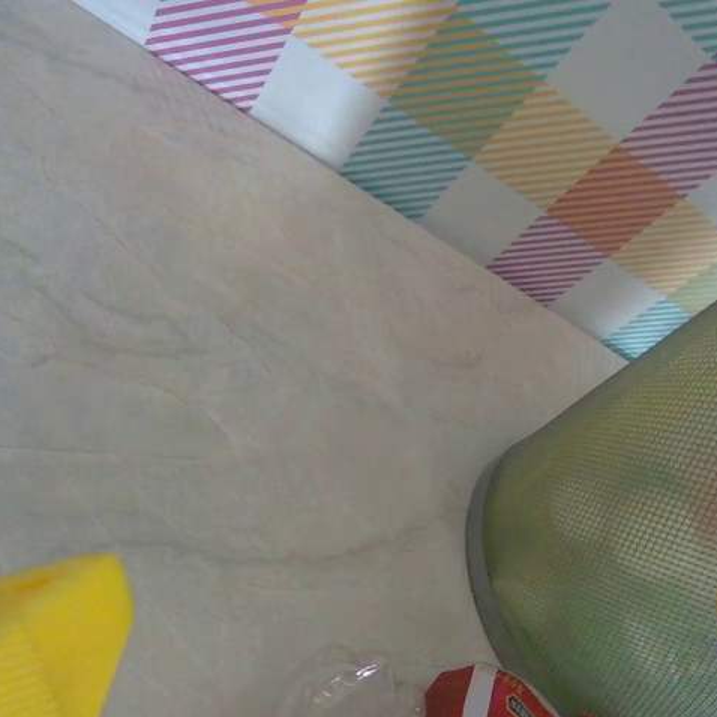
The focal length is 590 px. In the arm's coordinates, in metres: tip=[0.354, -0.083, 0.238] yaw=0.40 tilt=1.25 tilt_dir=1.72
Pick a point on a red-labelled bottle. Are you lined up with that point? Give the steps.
Red-labelled bottle: pixel (488, 696)
Going straight down, the gripper lands: below the image
Offset right in the image ≈ 0.153 m
Offset up in the image ≈ 0.026 m
Image right, in the arm's axes = (cos(yaw), sin(yaw)) = (cos(0.40), sin(0.40)) = (0.921, 0.389)
Image up, in the arm's axes = (-sin(yaw), cos(yaw)) = (-0.389, 0.921)
Move = offset right × image right + offset up × image up = 0.153 × (0.921, 0.389) + 0.026 × (-0.389, 0.921) = (0.131, 0.083) m
New position = tip + move = (0.354, -0.083) + (0.131, 0.083) = (0.485, 0.000) m
Length of the move = √(0.131² + 0.083²) = 0.155 m
Lined up (within 0.02 m)? 0.155 ≥ 0.02, so no
